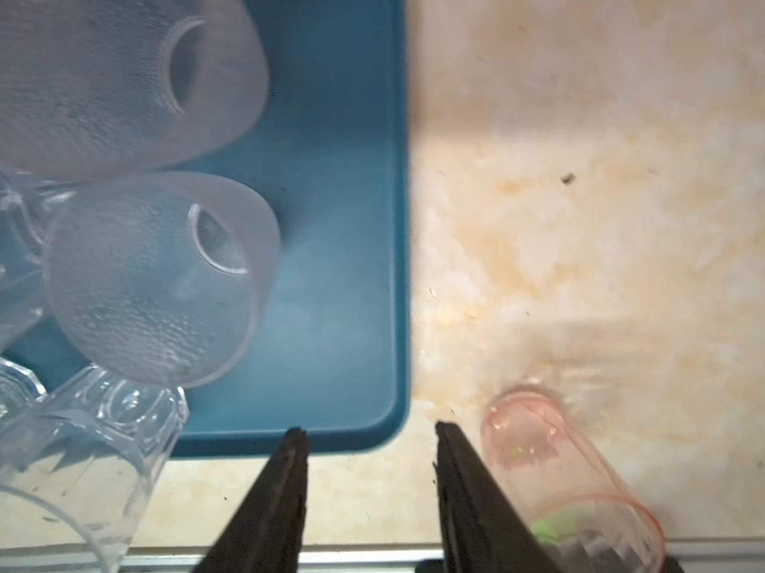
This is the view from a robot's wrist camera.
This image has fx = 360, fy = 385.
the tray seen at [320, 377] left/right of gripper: left
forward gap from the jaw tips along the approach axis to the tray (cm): 11.1
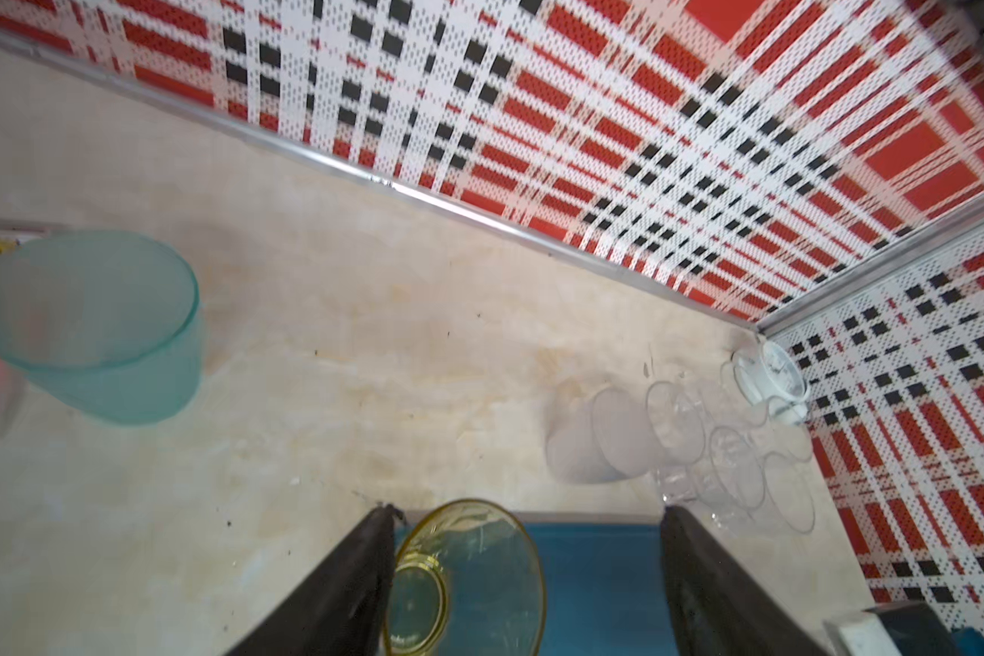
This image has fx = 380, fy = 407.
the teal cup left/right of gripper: left
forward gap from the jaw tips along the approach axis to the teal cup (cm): 11.1
